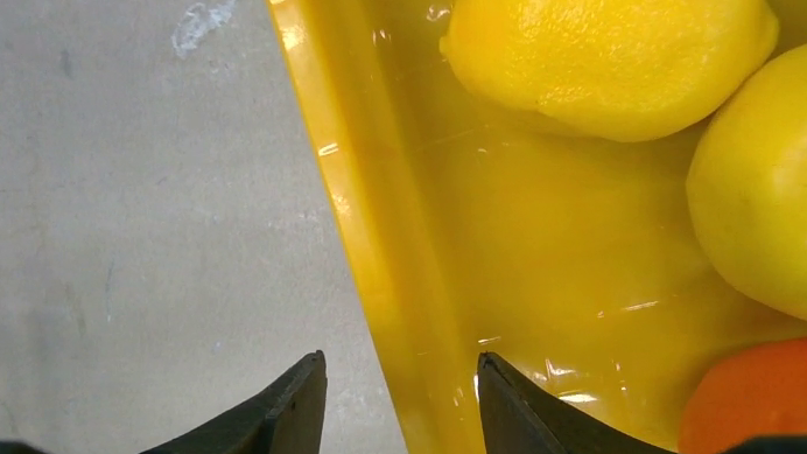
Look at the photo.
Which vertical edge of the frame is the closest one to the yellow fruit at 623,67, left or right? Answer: right
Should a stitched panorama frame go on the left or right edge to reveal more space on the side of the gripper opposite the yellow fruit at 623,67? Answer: left
